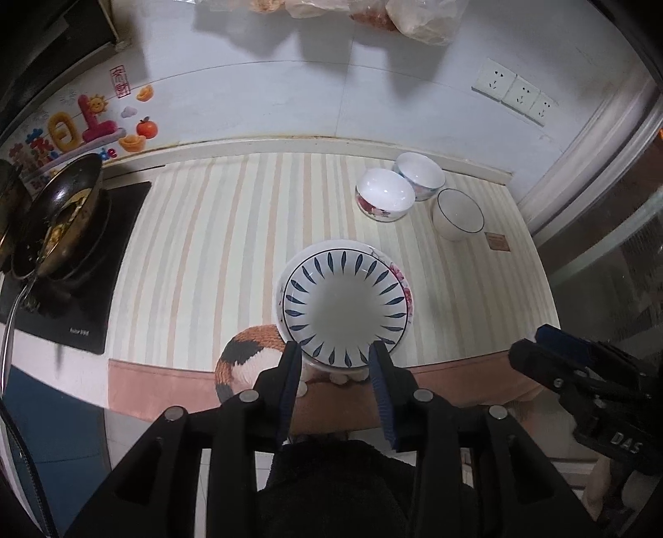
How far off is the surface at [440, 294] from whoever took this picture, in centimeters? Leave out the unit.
42.7
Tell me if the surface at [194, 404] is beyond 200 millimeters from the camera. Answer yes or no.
Yes.
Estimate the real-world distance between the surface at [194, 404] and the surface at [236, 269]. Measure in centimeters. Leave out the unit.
22.7
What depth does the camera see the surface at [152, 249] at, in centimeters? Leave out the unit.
38.6
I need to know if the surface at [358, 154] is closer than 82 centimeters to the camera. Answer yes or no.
Yes.
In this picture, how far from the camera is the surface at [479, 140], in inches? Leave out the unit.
19.2
